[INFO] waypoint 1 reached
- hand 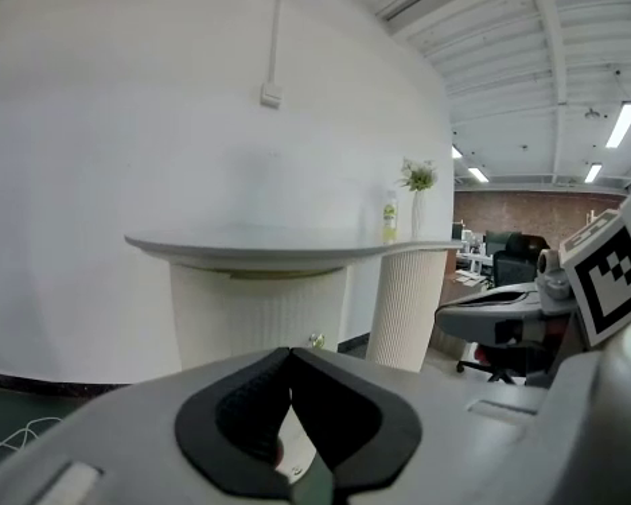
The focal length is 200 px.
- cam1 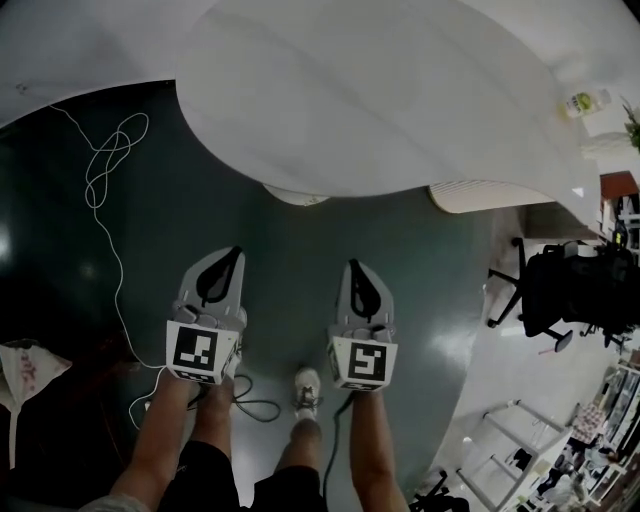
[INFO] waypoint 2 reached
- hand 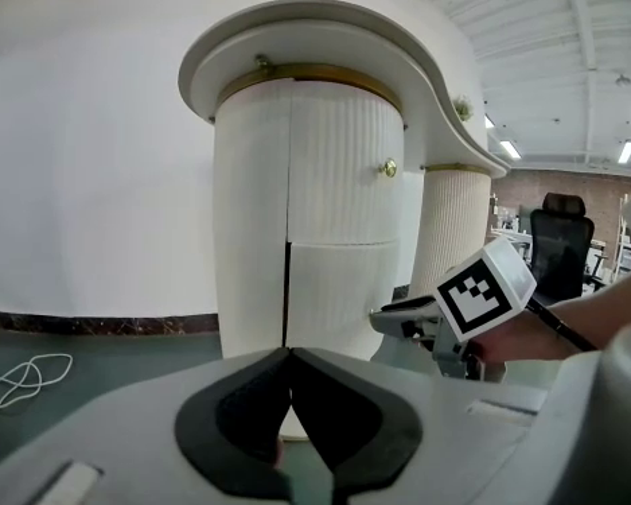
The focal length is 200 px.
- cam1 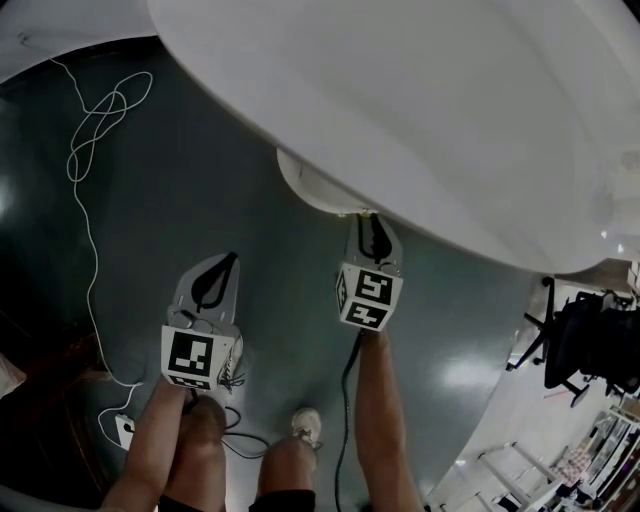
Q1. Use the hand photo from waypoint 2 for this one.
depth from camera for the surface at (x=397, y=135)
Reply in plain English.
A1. The surface at (x=397, y=135) is at a depth of 12.0in.

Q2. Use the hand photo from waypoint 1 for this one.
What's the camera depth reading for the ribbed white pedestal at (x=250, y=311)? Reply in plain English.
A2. The camera sees the ribbed white pedestal at (x=250, y=311) at a depth of 11.2in.

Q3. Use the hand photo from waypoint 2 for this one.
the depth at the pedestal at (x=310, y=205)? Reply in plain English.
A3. Looking through the camera, the pedestal at (x=310, y=205) is about 10.5in away.

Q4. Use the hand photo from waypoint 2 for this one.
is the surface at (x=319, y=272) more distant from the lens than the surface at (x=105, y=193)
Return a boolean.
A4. false

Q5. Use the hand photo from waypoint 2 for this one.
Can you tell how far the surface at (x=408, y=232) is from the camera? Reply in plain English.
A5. Judging by eye, the surface at (x=408, y=232) is 47.1in from the camera.

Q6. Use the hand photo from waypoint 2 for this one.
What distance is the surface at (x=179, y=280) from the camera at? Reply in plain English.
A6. Relative to the camera, the surface at (x=179, y=280) sits at a depth of 26.2in.

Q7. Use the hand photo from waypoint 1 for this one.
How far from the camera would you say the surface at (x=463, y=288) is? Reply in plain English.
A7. The surface at (x=463, y=288) is at a depth of 57.2in.

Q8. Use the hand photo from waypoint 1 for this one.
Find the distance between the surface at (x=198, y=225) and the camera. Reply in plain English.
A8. The camera sees the surface at (x=198, y=225) at a depth of 26.9in.

